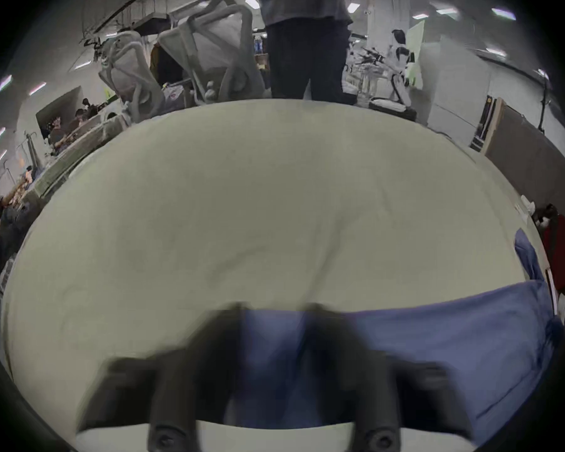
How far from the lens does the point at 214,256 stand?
5.43 inches

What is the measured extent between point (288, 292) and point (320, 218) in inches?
3.07

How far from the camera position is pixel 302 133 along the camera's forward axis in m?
0.312

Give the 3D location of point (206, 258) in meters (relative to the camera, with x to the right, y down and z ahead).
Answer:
(-0.062, 0.027, 0.136)

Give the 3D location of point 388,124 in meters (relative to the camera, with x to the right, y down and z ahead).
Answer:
(0.320, -0.307, 0.422)

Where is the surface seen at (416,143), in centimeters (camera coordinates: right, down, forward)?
(34.6, -21.4, 34.4)

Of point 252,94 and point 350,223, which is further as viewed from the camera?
point 252,94

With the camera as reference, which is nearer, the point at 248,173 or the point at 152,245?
the point at 152,245

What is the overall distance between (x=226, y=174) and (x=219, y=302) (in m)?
0.161

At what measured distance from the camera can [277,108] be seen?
46.4 centimetres

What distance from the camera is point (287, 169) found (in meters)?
0.221

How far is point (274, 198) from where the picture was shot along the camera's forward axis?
184mm

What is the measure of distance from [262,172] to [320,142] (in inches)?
5.48

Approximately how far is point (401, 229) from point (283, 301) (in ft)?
0.452

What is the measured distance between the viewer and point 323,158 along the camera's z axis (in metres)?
0.244

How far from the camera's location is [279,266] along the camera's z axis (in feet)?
0.436

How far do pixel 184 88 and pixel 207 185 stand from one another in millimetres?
1256

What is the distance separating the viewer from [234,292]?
0.118 m

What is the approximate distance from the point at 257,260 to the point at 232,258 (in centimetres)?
2.0

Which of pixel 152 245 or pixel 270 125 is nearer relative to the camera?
pixel 152 245

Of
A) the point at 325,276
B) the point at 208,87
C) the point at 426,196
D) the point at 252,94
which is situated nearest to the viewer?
the point at 325,276

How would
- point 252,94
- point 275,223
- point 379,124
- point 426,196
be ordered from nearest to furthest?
point 275,223 → point 426,196 → point 379,124 → point 252,94

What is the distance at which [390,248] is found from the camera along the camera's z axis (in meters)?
0.143
